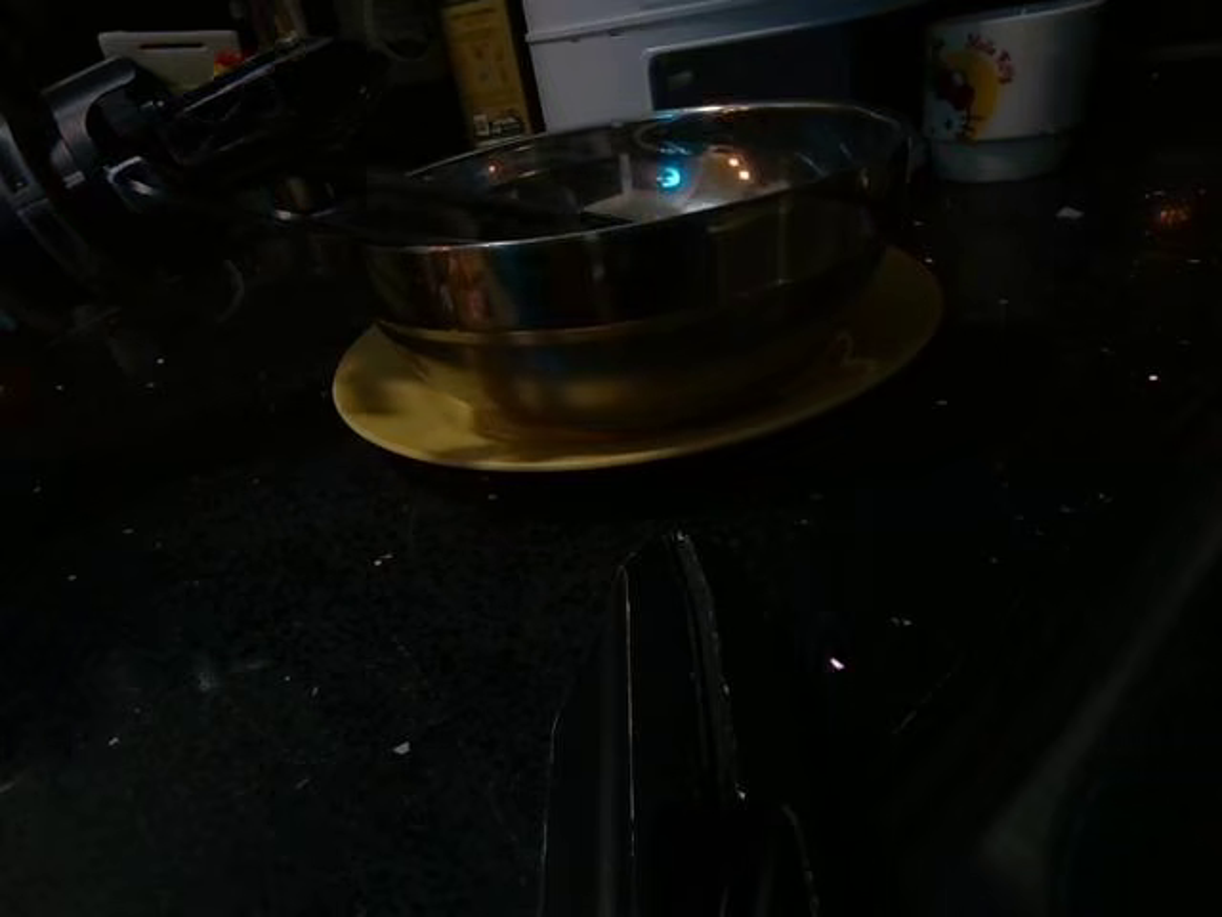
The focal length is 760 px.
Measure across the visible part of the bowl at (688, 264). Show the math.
True span ≈ 13.8 cm
Opposite edges: (378, 321), (885, 229)
Span in the image = √((885 - 378)² + (321 - 229)²) = 515 px
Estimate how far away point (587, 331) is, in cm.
18.5
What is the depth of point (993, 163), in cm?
41.6
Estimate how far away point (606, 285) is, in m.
0.177
